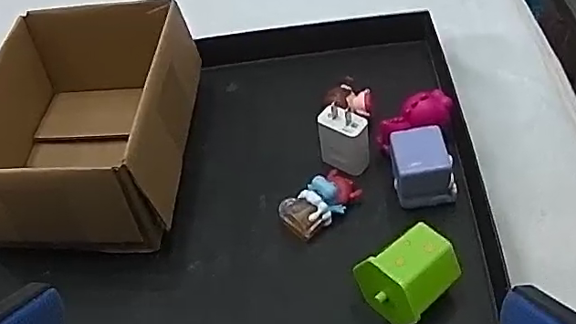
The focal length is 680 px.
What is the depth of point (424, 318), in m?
0.428
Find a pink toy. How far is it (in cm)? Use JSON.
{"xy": [421, 110], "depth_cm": 51.3}
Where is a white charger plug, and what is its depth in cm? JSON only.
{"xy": [343, 141], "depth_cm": 50.1}
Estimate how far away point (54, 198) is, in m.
0.444
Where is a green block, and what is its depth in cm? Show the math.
Location: (409, 275)
Edge pixels: (369, 306), (454, 247)
Size in pixels = sqrt((454 - 369)**2 + (306 - 247)**2) = 103 px
Actual size ~ 6.5 cm
Depth = focal length * actual size / size in pixels = 680 * 6.5 / 103 = 42.9 cm
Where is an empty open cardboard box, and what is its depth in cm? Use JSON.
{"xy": [78, 129], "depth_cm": 58.7}
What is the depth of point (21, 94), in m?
0.569
